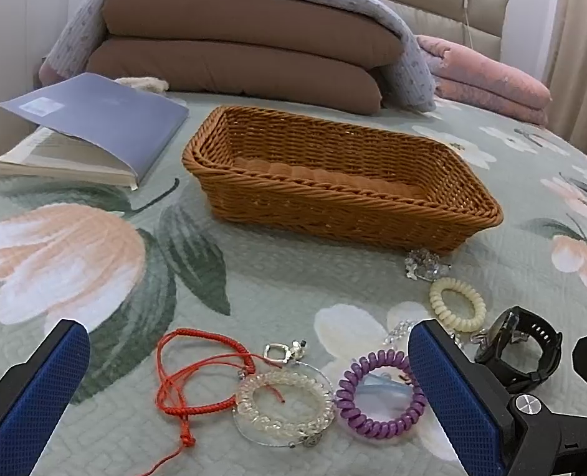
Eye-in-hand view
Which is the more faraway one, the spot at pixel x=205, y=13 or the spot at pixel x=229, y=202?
spot at pixel x=205, y=13
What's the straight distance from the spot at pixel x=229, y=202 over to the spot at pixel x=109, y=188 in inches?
5.3
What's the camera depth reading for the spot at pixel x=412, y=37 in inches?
30.3
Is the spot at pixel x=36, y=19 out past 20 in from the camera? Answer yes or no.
yes
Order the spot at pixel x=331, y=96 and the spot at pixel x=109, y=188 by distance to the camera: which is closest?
spot at pixel x=109, y=188
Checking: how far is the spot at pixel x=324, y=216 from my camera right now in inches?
12.8
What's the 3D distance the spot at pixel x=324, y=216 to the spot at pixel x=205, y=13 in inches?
21.2
